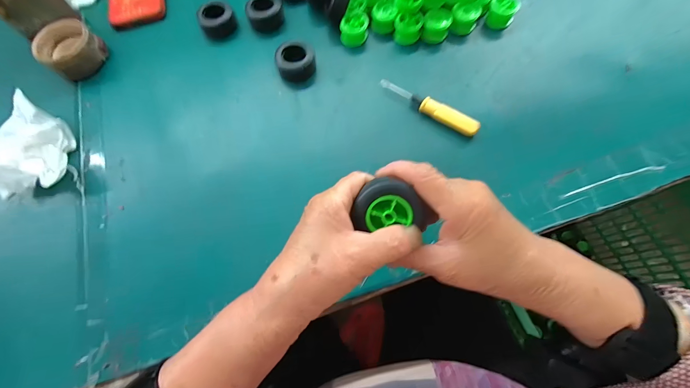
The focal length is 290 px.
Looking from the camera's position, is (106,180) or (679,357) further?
(106,180)

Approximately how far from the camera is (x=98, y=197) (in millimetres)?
321

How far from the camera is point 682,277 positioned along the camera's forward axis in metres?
0.66

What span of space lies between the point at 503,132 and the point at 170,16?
48.6 cm

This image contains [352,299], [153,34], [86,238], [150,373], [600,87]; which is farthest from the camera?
[153,34]

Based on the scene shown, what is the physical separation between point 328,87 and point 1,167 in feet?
1.21

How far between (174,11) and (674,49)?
674mm

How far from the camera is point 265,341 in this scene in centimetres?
16.5

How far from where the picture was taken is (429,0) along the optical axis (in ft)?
1.18

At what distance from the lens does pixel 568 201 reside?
0.964 ft

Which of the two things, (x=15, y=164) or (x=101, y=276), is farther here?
(x=15, y=164)

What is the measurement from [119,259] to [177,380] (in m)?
0.20

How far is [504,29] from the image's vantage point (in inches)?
15.37

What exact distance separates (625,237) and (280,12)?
96.3cm

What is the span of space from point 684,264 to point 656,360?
734 millimetres

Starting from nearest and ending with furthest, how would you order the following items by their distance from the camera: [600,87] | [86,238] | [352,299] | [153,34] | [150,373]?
[150,373], [352,299], [86,238], [600,87], [153,34]

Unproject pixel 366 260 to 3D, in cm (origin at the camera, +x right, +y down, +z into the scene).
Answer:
(1.3, 3.9, 17.1)

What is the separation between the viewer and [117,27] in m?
0.41

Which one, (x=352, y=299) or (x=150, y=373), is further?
(x=352, y=299)

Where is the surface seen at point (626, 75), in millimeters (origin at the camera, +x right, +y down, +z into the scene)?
(337, -142, 348)

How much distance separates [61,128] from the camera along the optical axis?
34.0 centimetres

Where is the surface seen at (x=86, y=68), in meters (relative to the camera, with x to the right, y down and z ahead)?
(-0.329, -0.160, 0.369)

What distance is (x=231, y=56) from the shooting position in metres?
0.40
